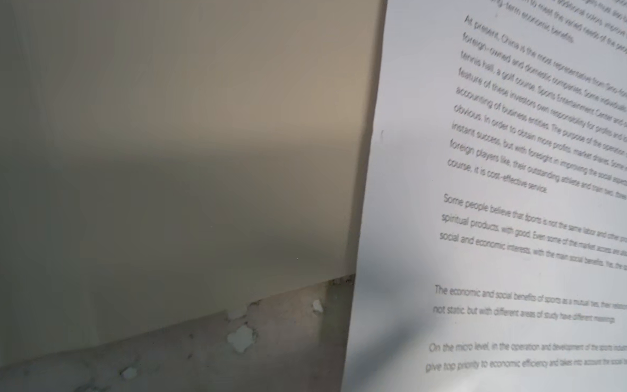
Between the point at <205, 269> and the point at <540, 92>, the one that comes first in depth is the point at <205, 269>.
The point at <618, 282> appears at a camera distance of 152 mm.
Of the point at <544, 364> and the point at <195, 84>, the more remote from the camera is the point at <544, 364>.
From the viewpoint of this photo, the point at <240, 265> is 107 mm away.
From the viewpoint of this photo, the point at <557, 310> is 141 mm away.
